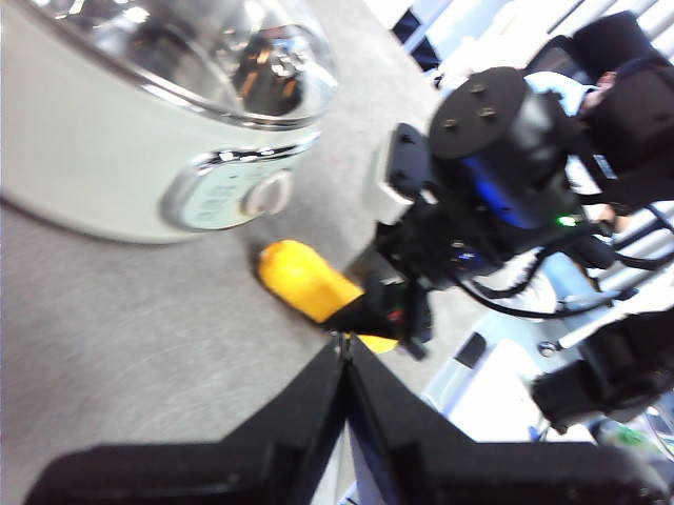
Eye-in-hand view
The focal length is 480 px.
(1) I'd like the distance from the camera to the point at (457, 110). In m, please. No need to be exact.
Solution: Approx. 0.26 m
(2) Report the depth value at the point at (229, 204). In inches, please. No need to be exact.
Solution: Approx. 12 in
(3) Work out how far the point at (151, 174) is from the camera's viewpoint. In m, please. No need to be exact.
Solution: Approx. 0.25 m
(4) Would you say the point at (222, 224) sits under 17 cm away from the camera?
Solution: No
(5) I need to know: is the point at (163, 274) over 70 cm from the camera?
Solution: No
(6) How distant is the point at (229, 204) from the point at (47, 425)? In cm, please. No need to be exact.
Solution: Approx. 15 cm
